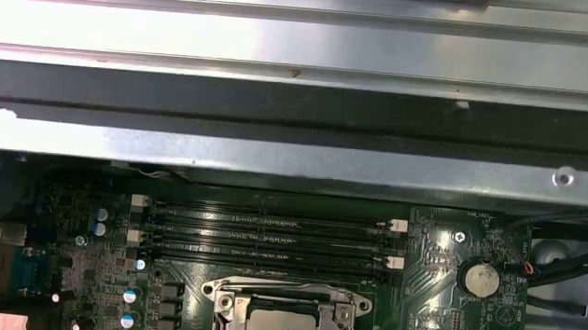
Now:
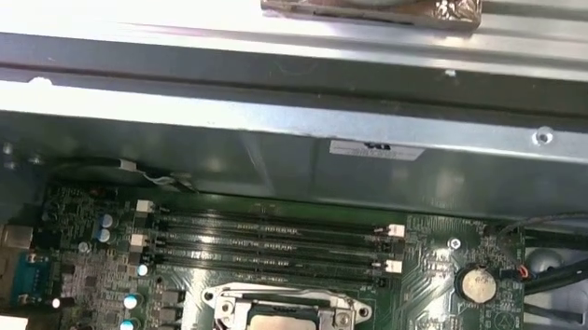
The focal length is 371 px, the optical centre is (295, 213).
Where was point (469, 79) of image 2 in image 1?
[483, 112]
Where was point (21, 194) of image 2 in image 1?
[9, 194]
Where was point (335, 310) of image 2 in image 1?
[335, 305]
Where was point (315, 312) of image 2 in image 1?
[315, 307]
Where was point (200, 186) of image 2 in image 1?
[196, 178]
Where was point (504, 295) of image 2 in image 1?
[507, 288]
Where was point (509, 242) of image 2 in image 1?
[515, 236]
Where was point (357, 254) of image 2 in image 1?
[358, 248]
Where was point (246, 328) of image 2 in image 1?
[246, 322]
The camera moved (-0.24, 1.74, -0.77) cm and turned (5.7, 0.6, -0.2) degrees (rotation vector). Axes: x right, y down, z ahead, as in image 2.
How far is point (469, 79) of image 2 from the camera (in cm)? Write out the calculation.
Same point in image 1: (483, 112)
Lens distortion: small
With the camera's turn undone = (483, 112) rotated by (-5.7, -0.6, 0.2) degrees = (474, 152)
Shift in y = 152 - 79 = 73 px
Pixels from centre = 152 - 213 = -61 px
Depth = (focal length * move down - pixels from centre * move ahead) / shift = (371 * 1.74 - (-61) * (-0.77)) / 73 = (645.54 - 46.97) / 73 = 598.57 / 73 = 8.2 cm
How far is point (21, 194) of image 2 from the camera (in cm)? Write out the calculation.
Same point in image 1: (9, 194)
Lens distortion: small
With the camera's turn undone = (9, 194) rotated by (-5.7, -0.6, 0.2) degrees = (3, 230)
Shift in y = 230 - 194 = 36 px
Pixels from centre = 230 - 213 = 17 px
Depth = (focal length * move down - pixels from centre * move ahead) / shift = (371 * 1.74 - 17 * (-0.77)) / 36 = (645.54 - (-13.09)) / 36 = 658.63 / 36 = 18.3 cm
